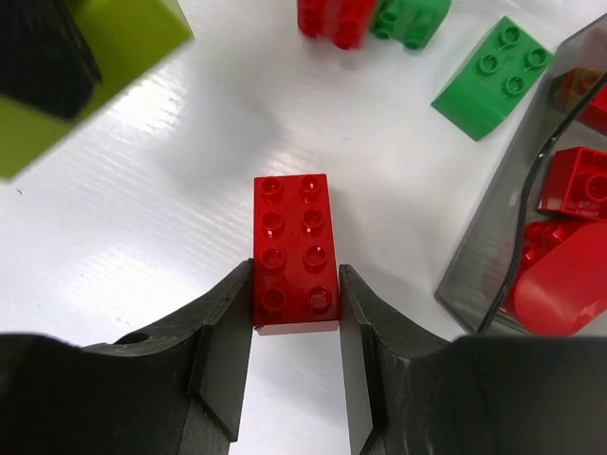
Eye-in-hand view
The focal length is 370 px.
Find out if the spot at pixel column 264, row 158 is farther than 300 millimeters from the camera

no

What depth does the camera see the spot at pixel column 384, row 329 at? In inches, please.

3.2 inches

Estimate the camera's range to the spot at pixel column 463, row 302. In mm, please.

167 millimeters

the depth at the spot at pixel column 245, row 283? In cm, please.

12.1 centimeters

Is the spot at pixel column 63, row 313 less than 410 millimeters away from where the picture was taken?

yes

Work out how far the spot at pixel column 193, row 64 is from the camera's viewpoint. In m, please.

0.195 meters

